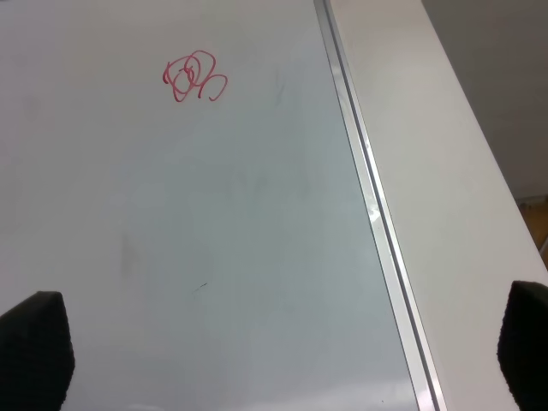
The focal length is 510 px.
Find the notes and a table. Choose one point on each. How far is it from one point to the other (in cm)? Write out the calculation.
Notes: at (194, 76), depth: about 57.4 cm
Table: at (427, 171), depth: about 47.8 cm
Offset across the image: about 25.5 cm
Depth offset = 57.4 - 47.8 = 9.6 cm
Distance = sqrt(offset across the image^2 + depth offset^2) = sqrt(25.5^2 + 9.6^2) = 27.2 cm
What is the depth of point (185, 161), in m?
0.496
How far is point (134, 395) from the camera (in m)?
0.363
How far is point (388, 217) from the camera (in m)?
0.450
